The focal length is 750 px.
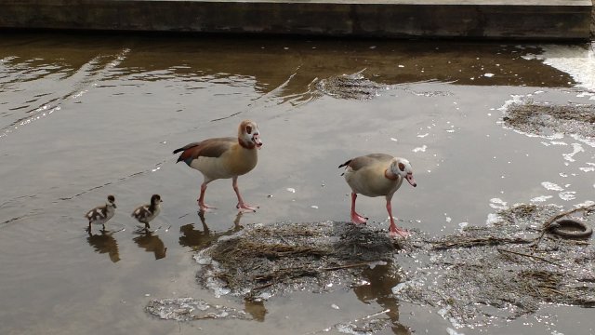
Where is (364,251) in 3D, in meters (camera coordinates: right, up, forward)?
(0.66, -0.82, 7.36)

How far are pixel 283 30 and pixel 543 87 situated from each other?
5224 mm

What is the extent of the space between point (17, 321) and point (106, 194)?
8.41 ft

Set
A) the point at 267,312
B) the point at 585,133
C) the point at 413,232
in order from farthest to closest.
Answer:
the point at 585,133 > the point at 413,232 > the point at 267,312

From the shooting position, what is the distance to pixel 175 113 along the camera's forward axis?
11.3m

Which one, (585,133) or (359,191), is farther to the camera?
(585,133)

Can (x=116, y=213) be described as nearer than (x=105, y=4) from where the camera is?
Yes

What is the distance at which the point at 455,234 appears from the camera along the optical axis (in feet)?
24.8

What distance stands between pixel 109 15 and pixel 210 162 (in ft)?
26.8

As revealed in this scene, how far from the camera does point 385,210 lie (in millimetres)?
8234

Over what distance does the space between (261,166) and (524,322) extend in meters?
4.11

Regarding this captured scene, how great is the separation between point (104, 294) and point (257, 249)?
150 centimetres

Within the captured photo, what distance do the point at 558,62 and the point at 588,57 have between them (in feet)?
2.09

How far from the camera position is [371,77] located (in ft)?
40.9

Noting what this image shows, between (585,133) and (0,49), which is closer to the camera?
(585,133)

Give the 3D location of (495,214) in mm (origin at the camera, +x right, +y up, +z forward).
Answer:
(2091, -495, 7945)

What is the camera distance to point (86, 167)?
31.0ft

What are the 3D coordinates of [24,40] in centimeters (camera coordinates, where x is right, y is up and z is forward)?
(-556, 259, 1538)

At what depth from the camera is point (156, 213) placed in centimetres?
784

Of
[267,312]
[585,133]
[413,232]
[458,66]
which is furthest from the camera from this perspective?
[458,66]

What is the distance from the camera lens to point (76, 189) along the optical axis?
888 cm

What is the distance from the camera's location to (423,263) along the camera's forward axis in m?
7.09

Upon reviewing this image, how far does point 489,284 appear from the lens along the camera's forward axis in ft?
21.9
